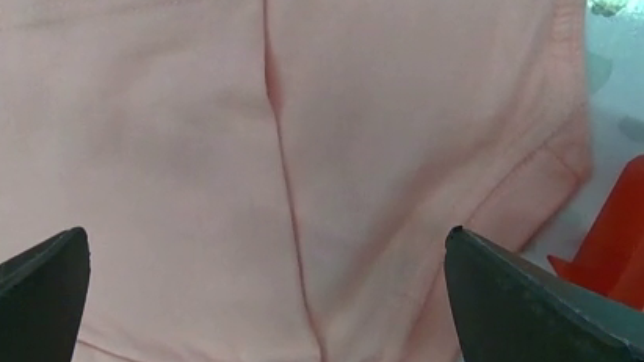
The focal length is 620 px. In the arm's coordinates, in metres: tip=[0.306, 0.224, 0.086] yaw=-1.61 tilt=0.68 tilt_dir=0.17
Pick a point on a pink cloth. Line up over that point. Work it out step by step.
Pink cloth: pixel (292, 76)
Where the gripper would land: (302, 178)
Offset right in the image ≈ -0.004 m
Offset up in the image ≈ 0.037 m
Image right, in the arm's axes = (cos(yaw), sin(yaw)) = (cos(-1.61), sin(-1.61)) = (-0.039, -0.999)
Image up, in the arm's axes = (-sin(yaw), cos(yaw)) = (0.999, -0.039)
Move = offset right · image right + offset up · image up = -0.004 · (-0.039, -0.999) + 0.037 · (0.999, -0.039) = (0.037, 0.003) m
Goal = tip + move = (0.306, 0.224) + (0.037, 0.003) = (0.343, 0.227) m
Distance to move = √(0.037² + 0.003²) = 0.037 m
Lined up already (within 0.02 m)? 0.037 ≥ 0.02, so no
